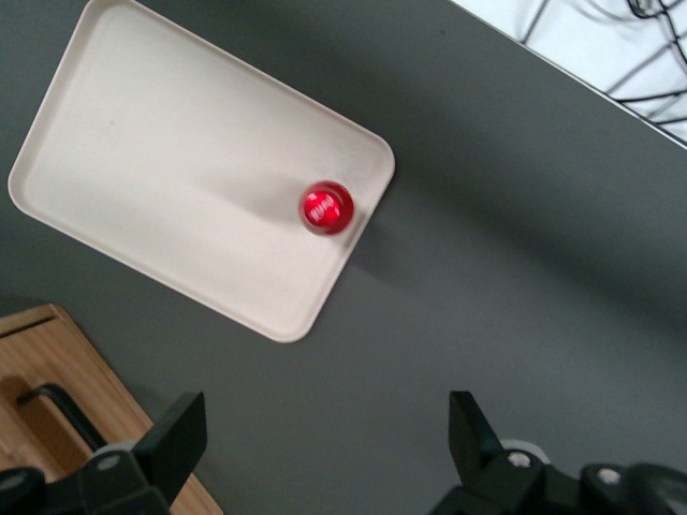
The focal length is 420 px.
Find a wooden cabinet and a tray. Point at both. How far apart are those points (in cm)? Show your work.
Wooden cabinet: at (66, 397), depth ≈ 37.7 cm
Tray: at (162, 162), depth ≈ 47.2 cm
Offset across the image ≈ 24.3 cm
Depth offset = 47.2 - 37.7 = 9.5 cm
Distance = √(offset across the image² + depth offset²) = √(24.3² + 9.5²) = 26.1 cm
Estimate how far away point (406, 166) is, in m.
0.49
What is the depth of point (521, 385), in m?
0.52
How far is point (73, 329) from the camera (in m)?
0.48
